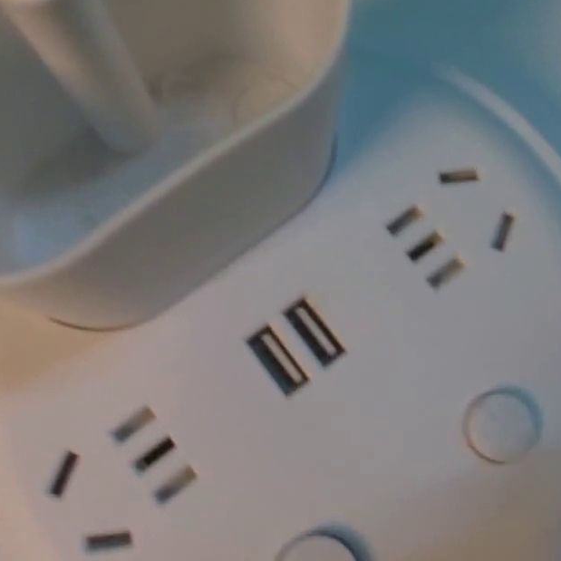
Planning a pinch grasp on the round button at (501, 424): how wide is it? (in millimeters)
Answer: approx. 13 mm
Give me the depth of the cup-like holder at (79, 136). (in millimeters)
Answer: approx. 146 mm
